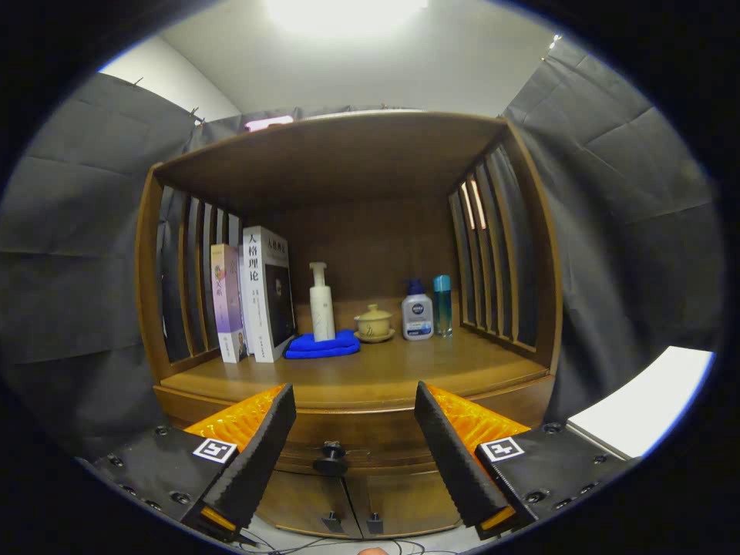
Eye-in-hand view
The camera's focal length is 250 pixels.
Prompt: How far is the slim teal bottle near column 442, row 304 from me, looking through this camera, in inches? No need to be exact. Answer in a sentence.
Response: The distance between the lens and the slim teal bottle near column 442, row 304 is 20 in.

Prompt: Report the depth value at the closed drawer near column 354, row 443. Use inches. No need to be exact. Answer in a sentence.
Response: The closed drawer near column 354, row 443 is at a depth of 9 in.

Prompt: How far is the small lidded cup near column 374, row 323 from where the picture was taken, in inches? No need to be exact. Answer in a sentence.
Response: The z-distance from the camera to the small lidded cup near column 374, row 323 is 19 in.

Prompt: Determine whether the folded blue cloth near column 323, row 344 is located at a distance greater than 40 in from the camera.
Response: no

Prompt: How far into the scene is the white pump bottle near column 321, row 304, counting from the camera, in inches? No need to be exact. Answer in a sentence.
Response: As far as I can tell, the white pump bottle near column 321, row 304 is 19 in from the camera.

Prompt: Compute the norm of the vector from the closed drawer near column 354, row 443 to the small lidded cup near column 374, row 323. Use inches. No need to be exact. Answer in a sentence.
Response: In the real scene, the closed drawer near column 354, row 443 and the small lidded cup near column 374, row 323 are separated by 11 in, point to point.

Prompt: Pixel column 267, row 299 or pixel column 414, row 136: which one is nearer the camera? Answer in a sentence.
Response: Of pixel column 414, row 136 and pixel column 267, row 299, the one nearer the lens is pixel column 414, row 136.

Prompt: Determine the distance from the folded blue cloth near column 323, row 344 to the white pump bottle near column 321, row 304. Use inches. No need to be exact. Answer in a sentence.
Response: In the real scene, the folded blue cloth near column 323, row 344 and the white pump bottle near column 321, row 304 are separated by 4 in, point to point.

